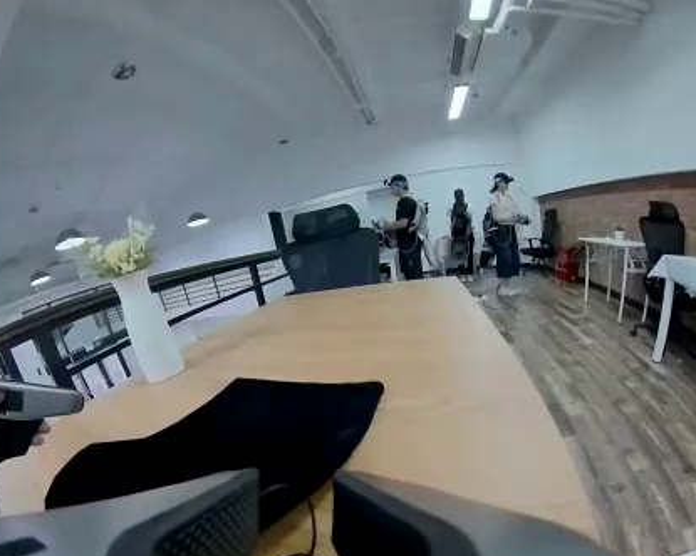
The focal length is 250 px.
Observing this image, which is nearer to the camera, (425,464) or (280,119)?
(425,464)

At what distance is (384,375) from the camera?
1.078 ft

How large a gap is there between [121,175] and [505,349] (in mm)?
5645

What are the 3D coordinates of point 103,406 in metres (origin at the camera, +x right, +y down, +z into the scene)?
(-0.483, 0.229, 0.311)

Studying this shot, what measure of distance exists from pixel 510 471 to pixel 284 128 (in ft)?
18.34

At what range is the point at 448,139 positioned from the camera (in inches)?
195.66

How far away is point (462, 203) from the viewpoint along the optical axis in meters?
4.22

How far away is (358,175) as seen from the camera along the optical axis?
5.41 meters

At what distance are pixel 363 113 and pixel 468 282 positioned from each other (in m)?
3.60

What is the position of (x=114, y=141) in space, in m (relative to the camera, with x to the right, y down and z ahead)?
(-3.240, -2.303, 2.757)

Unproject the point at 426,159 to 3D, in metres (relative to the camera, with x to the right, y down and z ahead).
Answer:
(1.598, -2.389, 5.135)

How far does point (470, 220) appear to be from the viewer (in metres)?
4.21

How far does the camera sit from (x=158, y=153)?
361.9 cm

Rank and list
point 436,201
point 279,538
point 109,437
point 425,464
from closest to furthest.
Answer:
point 279,538 → point 425,464 → point 109,437 → point 436,201

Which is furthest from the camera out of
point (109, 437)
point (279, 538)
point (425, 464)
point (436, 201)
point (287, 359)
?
point (436, 201)

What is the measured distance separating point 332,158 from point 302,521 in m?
5.94

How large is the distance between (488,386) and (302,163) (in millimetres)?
5954

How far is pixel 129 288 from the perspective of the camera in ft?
1.27

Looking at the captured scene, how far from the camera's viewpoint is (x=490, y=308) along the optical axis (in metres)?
2.91

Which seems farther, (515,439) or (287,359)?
(287,359)

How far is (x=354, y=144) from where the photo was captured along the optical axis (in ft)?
17.34

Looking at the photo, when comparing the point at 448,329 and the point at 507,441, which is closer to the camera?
the point at 507,441

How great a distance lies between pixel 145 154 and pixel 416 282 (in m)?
4.88
